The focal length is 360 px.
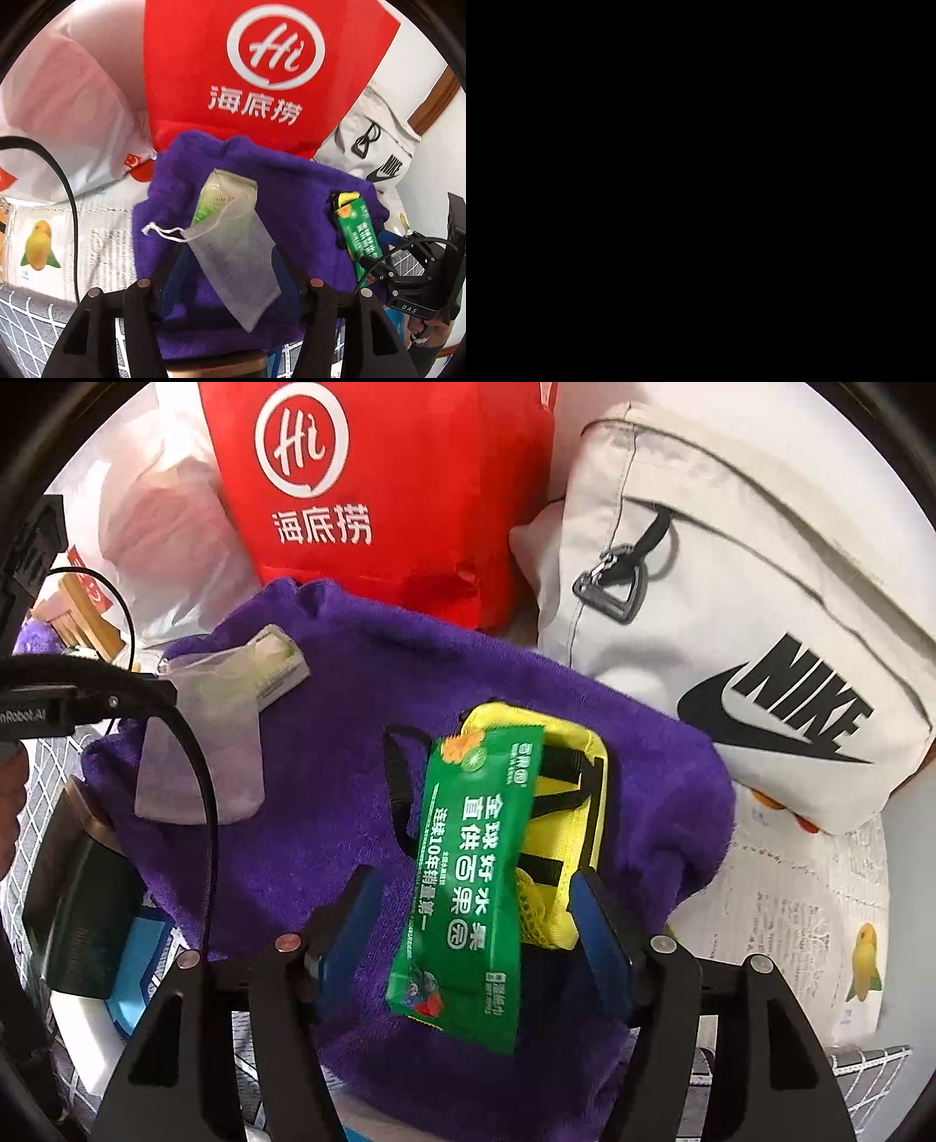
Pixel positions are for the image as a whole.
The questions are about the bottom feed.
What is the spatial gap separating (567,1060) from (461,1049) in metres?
0.039

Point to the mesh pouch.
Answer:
(236, 762)

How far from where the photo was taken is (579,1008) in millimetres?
111

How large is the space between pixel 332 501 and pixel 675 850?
259 millimetres

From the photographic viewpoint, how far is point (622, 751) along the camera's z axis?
170 mm

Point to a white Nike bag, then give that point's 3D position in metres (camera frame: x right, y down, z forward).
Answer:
[732, 616], at (0.117, -0.075, 0.122)

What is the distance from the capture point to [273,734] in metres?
0.197

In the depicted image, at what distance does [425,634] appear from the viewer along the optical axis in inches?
7.85

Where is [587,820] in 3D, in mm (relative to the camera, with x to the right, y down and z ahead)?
(47, 17, 148)

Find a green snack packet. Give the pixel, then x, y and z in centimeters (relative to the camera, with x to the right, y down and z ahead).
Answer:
(474, 880), at (0.0, 3.5, 12.2)

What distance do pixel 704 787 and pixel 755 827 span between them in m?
0.074

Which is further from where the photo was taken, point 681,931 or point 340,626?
point 340,626

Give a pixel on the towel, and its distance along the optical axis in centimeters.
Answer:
(328, 803), 17.5 centimeters

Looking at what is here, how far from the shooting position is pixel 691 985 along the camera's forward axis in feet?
0.187

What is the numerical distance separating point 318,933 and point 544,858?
0.091 meters

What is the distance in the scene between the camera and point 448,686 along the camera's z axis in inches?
8.14

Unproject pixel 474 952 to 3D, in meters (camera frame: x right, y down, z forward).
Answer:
(-0.001, 0.057, 0.111)

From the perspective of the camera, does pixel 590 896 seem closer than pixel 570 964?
Yes

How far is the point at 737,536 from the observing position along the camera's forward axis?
103 mm

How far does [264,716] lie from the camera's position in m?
0.204

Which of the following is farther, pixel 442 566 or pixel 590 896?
pixel 442 566
